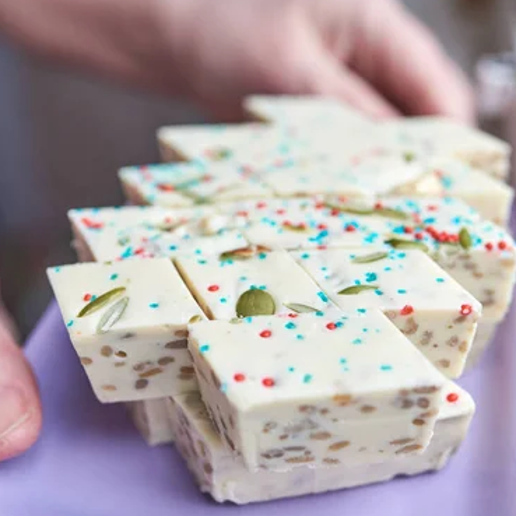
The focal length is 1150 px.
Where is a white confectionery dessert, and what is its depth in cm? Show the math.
Pixel: (301, 477)
Edge pixels: (186, 463), (460, 443)
Size in the image = sqrt((460 - 186)^2 + (463 - 443)^2) = 275 px
Physical size ≈ 5.5 cm
Depth = focal length * physical size / size in the image = 1150 * 5.5 / 275 = 23.0 cm
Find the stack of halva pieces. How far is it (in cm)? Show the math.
Pixel: (295, 294)
Edge pixels: (77, 353), (509, 235)
Size in the image = sqrt((509 - 77)^2 + (353 - 235)^2) = 448 px
Physical size ≈ 9.1 cm
Depth = focal length * physical size / size in the image = 1150 * 9.1 / 448 = 23.4 cm
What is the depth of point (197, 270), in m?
0.236
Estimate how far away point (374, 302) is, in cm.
22.6
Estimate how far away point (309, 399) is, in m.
0.203
